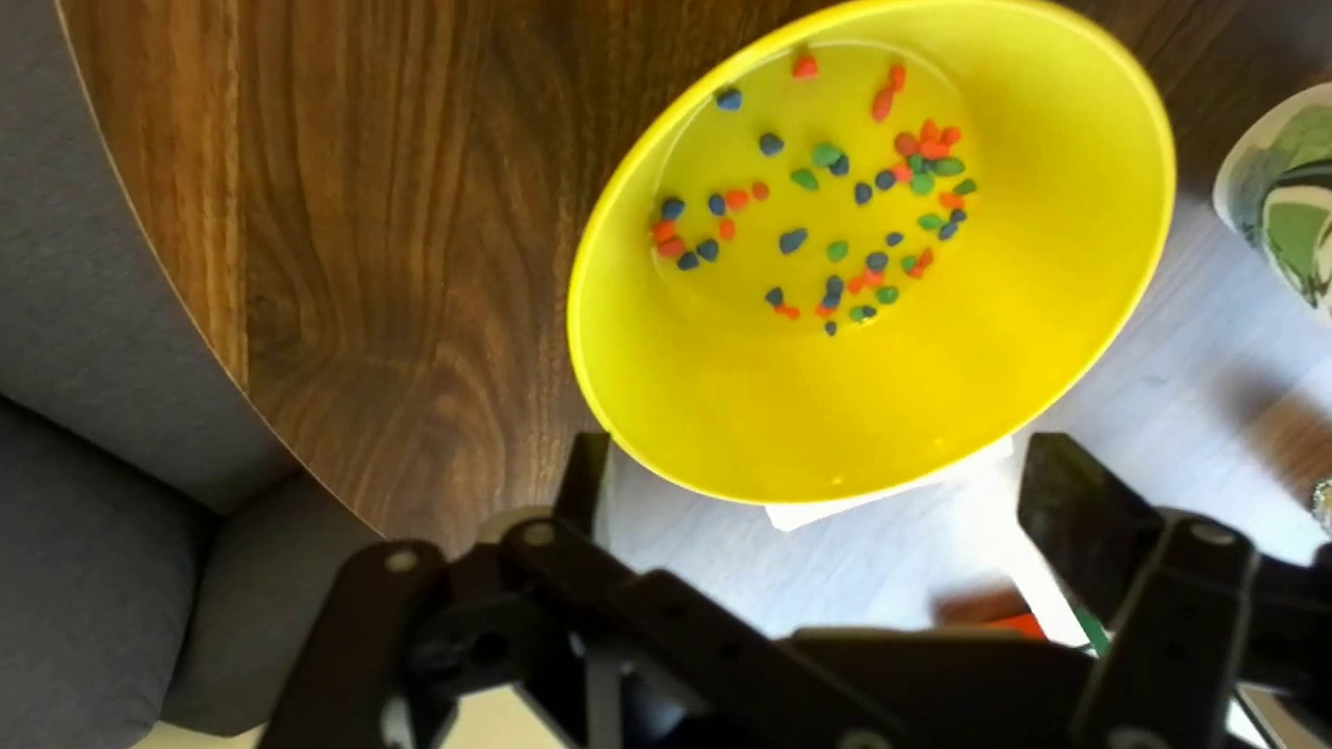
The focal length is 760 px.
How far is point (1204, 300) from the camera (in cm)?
33.7
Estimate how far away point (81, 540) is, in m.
1.031
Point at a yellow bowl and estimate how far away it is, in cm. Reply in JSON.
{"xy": [774, 412], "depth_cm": 29.1}
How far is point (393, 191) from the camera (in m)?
0.245
